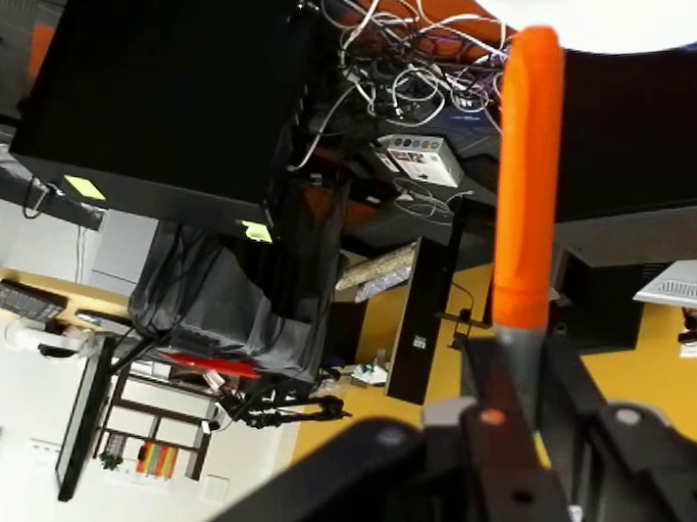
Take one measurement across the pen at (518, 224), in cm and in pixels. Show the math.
True span ≈ 1.2 cm
Endpoints: (496, 223), (552, 226)
Span in the image = √((552 − 496)² + (226 − 223)²) = 56 px
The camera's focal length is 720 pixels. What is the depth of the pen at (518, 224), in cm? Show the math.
Depth = focal length × true span / span in the image = 720 × 1.2 / 56 = 15.4 cm
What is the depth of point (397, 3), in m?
1.526
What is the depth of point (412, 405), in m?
2.927
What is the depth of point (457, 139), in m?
2.008
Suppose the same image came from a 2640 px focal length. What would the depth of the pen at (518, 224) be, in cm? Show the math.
Depth = focal length × true span / span in the image = 2640 × 1.2 / 56 = 56.6 cm
